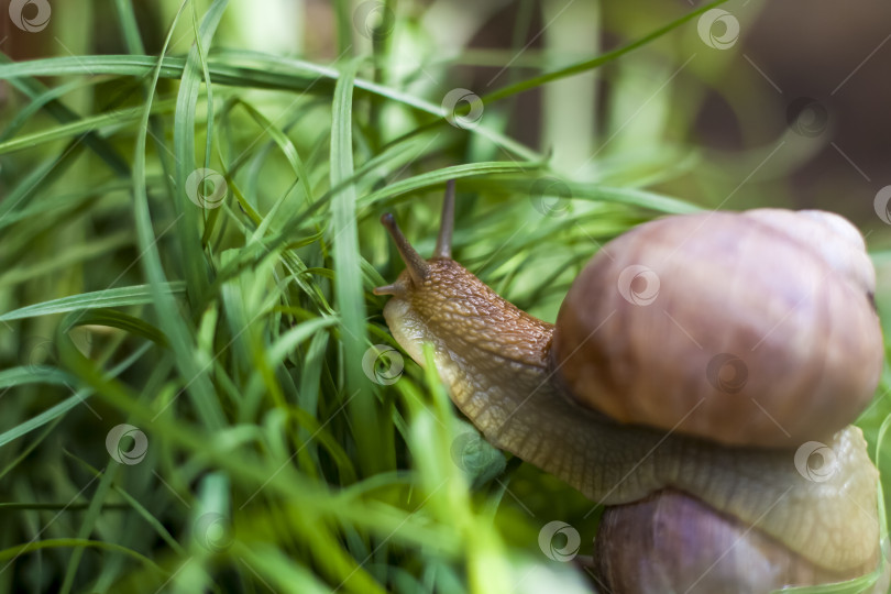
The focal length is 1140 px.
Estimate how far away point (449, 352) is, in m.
0.154
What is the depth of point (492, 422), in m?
0.148
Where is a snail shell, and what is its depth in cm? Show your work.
Location: (725, 328)
Edge pixels: (557, 334), (877, 321)
Size in the image = sqrt((877 - 557)^2 + (334 - 321)^2) = 320 px
Physical size: about 3.8 cm
Depth = focal length * physical size / size in the image = 1140 * 3.8 / 320 = 13.5 cm
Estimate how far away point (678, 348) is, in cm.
13.4
